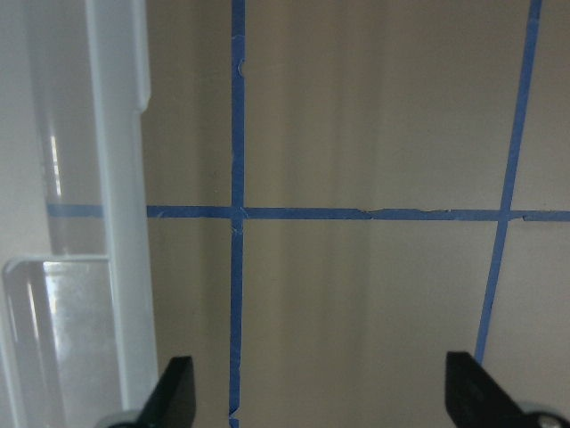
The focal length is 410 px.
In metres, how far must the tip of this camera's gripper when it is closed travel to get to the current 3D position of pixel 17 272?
0.151

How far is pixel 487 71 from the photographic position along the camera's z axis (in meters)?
0.338

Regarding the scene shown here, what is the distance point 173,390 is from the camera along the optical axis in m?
0.121

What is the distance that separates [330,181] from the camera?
1.141 feet

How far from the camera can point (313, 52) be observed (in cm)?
31.9

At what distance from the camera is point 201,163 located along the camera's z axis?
332mm

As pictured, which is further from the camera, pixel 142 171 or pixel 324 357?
pixel 324 357

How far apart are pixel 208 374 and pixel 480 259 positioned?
273 millimetres

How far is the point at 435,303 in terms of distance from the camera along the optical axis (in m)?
0.390

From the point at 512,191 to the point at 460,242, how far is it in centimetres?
6.4

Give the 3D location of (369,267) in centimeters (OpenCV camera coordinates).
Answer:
(7.4, 4.8, 37.2)

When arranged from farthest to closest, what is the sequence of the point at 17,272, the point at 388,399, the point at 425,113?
the point at 388,399 → the point at 425,113 → the point at 17,272

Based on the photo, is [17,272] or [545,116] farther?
[545,116]

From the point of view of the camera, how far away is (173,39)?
1.005 feet

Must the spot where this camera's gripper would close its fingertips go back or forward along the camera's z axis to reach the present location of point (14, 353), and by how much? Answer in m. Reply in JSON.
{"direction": "forward", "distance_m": 0.046}

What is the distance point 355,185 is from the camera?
1.152ft

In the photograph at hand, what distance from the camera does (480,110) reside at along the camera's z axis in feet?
1.134

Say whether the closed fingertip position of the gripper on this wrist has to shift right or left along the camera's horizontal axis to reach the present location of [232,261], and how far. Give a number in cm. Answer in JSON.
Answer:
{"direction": "left", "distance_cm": 5.8}

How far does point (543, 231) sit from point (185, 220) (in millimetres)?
324

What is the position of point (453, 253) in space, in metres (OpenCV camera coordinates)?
(0.152, 0.036, 0.378)

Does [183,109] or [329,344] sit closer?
[183,109]

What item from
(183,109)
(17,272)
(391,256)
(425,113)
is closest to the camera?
(17,272)

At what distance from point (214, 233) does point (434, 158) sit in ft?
0.646

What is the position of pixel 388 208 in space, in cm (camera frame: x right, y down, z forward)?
(8.8, -0.5, 36.0)

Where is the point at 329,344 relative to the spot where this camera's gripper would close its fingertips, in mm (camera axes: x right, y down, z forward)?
(29, 65, 229)

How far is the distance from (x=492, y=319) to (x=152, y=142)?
0.353 meters

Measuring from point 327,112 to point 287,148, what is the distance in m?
0.043
